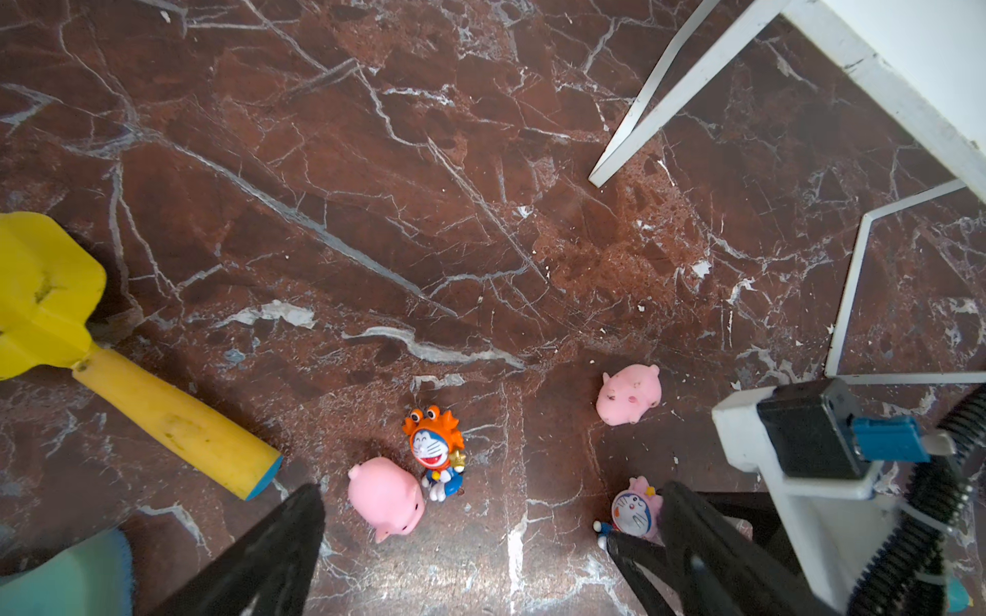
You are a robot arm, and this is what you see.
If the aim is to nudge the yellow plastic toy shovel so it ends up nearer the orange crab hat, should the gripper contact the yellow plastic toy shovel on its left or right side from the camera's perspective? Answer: left
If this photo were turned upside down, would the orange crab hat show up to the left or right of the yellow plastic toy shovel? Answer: left
